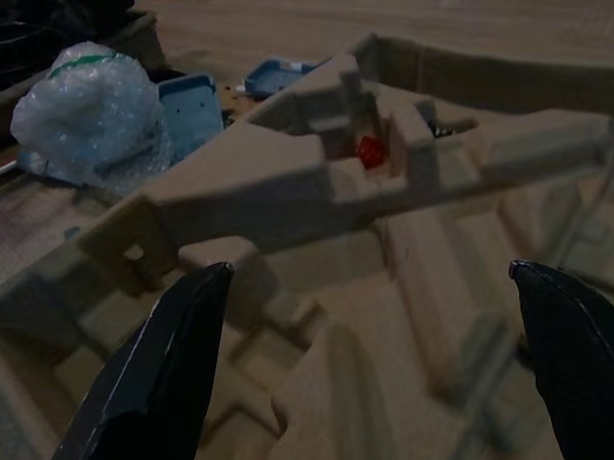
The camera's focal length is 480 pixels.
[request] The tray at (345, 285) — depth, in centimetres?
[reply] 21cm
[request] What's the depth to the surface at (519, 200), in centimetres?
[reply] 19cm
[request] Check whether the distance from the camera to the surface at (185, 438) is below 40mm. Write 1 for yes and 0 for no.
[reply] 0
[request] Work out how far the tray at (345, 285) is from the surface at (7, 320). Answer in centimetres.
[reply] 14cm
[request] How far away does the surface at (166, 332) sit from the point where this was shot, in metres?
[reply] 0.08m
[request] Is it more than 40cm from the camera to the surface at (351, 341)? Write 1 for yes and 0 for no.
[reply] 0
